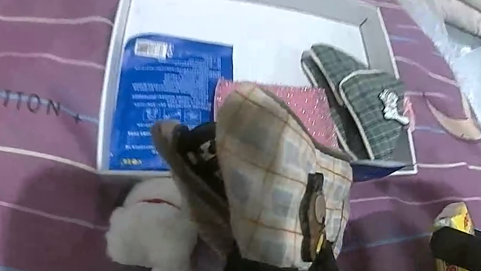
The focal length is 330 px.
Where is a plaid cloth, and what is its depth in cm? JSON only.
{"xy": [268, 156], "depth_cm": 8.4}
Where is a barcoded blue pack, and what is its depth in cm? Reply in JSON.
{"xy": [168, 77], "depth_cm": 24.9}
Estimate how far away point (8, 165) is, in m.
0.16
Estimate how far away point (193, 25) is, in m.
0.27
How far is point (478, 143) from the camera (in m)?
0.34
